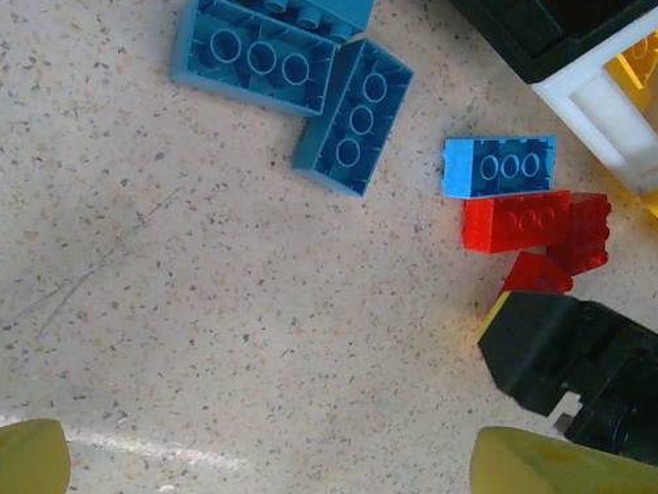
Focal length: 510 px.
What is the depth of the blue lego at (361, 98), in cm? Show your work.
Physical span ≈ 6.6 cm
Endpoints: (324, 185), (382, 51)
Span in pixels = √((382 − 324)² + (185 − 51)²) = 146 px
Depth = focal length × physical span ÷ span in pixels = 510 × 6.6 ÷ 146 = 23.1 cm
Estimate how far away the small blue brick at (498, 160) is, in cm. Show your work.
Physical span ≈ 3.1 cm
Endpoints: (498, 139), (499, 195)
Span in pixels = √((499 − 498)² + (195 − 139)²) = 56 px
Depth = focal length × physical span ÷ span in pixels = 510 × 3.1 ÷ 56 = 28.2 cm
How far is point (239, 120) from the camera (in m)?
0.232
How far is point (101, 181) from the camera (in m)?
0.212
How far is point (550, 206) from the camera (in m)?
0.297
